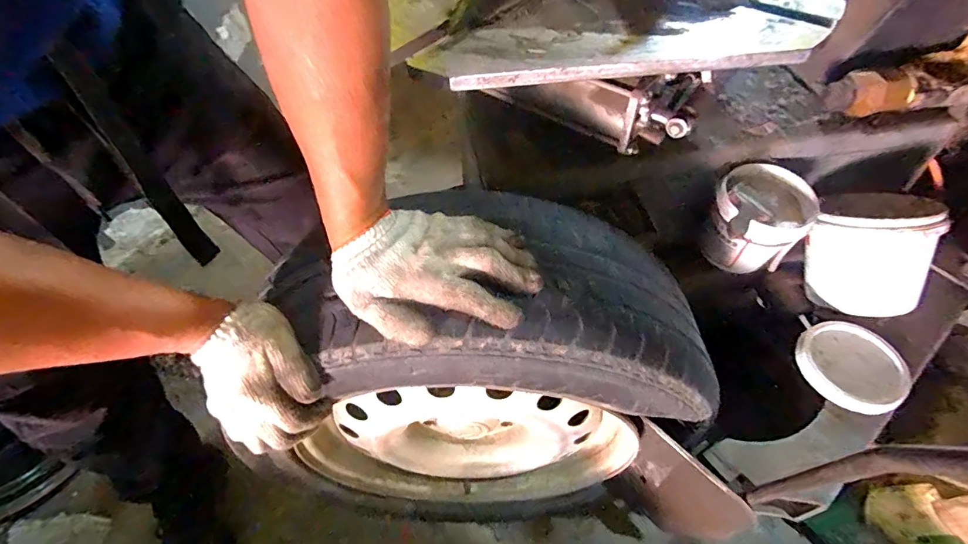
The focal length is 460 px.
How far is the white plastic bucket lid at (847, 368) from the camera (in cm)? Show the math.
Edges: (798, 337), (906, 398)
Real size ≈ 17.2 cm
Size in pixels = √((906 - 798)² + (398 - 337)²) = 124 px
Depth = focal length · real size / size in pixels = 460 · 17.2 / 124 = 63.8 cm
